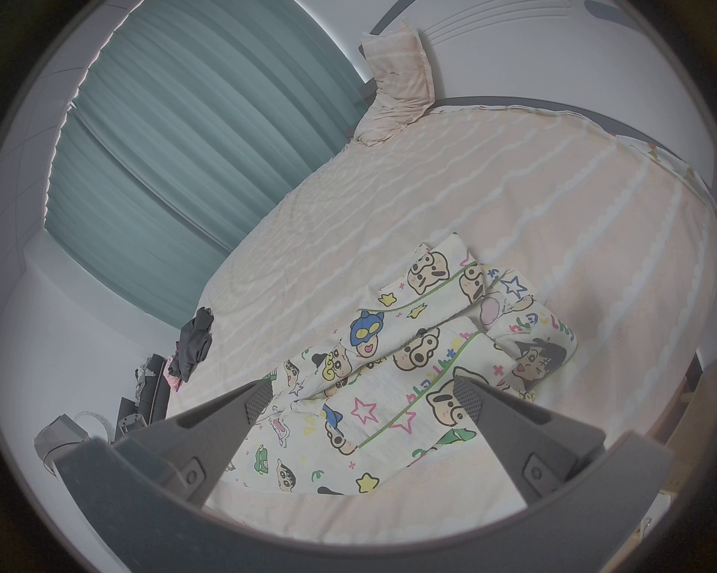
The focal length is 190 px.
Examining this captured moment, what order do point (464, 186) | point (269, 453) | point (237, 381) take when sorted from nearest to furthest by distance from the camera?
point (269, 453) → point (464, 186) → point (237, 381)

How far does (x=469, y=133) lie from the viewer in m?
0.356

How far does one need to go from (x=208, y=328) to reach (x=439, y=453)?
2.941 feet

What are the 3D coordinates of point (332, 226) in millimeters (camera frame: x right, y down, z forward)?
(-61, -148, 460)

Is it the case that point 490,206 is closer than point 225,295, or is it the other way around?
point 490,206

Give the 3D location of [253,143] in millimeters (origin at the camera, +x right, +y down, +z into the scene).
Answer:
(-734, -1013, 1061)

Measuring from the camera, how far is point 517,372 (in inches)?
4.12

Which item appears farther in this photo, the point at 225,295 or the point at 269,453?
the point at 225,295

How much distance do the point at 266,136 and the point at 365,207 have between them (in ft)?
4.155

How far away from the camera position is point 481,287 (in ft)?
0.518

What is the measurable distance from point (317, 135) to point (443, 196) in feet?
4.402

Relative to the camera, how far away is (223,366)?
0.438 metres

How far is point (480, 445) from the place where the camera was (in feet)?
0.377

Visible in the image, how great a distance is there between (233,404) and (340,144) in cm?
167.6

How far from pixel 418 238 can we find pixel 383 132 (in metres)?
0.672

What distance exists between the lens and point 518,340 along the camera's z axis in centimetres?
10.8

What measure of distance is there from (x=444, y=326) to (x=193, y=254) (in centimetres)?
208.2

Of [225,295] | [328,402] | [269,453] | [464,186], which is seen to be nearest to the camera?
[328,402]

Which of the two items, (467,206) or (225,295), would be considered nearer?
(467,206)

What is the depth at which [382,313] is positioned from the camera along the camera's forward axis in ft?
0.726

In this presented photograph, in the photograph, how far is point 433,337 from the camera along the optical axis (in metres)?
0.158

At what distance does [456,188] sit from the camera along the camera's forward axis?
0.938 ft

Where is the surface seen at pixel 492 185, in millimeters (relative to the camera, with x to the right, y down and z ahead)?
(210, -157, 241)
